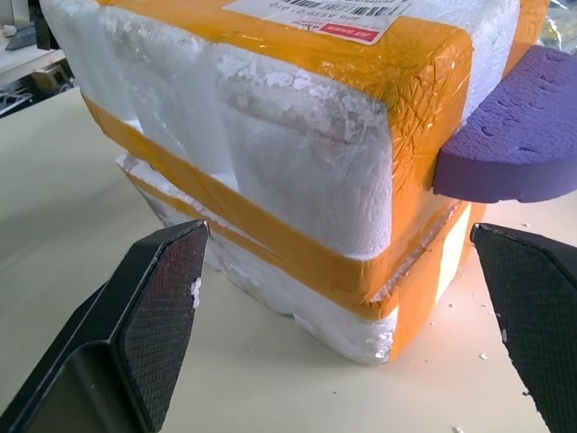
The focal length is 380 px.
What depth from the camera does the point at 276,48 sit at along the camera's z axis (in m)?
0.100

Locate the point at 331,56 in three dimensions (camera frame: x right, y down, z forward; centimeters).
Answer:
(1.1, -4.0, 9.3)

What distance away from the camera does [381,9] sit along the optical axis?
108mm

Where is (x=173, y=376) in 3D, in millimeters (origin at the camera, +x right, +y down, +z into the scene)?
(-23, 33, 77)

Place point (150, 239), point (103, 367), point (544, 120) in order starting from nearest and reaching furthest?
point (103, 367) → point (150, 239) → point (544, 120)

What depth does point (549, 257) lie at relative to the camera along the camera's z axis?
7.4 centimetres

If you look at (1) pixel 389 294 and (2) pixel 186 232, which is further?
(1) pixel 389 294

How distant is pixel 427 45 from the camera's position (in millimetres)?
91

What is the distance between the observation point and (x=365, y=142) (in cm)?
8.8

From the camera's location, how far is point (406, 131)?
0.092 metres

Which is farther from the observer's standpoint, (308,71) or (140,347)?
(308,71)

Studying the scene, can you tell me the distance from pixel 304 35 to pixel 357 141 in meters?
0.036

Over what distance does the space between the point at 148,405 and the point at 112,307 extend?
1.9 centimetres

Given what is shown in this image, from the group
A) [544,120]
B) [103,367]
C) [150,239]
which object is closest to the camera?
[103,367]

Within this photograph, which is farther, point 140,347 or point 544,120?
point 544,120

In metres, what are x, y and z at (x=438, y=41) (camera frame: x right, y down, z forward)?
(0.036, -0.043, 0.092)

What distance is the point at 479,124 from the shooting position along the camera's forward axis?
12.4 centimetres

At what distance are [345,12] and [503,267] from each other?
0.082m

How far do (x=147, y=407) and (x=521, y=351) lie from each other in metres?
0.076

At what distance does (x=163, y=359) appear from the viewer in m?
0.073

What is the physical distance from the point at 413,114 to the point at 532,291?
4.7 cm

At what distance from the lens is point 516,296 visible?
83 mm

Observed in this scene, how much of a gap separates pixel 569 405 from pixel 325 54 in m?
0.088
